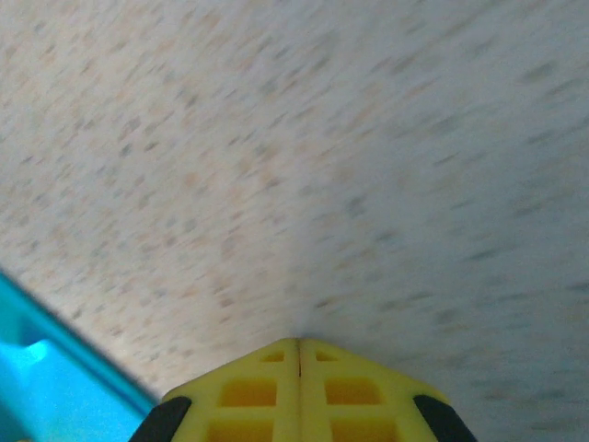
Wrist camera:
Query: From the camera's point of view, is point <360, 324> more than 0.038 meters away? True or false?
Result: True
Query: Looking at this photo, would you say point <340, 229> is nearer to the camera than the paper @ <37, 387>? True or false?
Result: True
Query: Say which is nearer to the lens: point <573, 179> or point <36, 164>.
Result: Point <573, 179>
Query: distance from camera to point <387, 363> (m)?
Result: 0.085 meters
